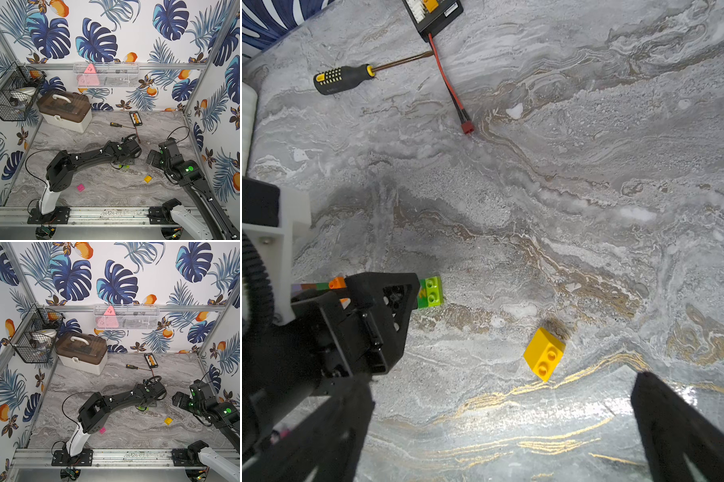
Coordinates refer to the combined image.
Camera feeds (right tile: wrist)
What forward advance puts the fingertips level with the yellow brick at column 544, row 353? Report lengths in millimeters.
123 millimeters
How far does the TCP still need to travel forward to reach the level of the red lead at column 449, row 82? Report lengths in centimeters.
35.1 centimeters
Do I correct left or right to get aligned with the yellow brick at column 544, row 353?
right
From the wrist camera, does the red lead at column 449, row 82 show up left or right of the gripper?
left
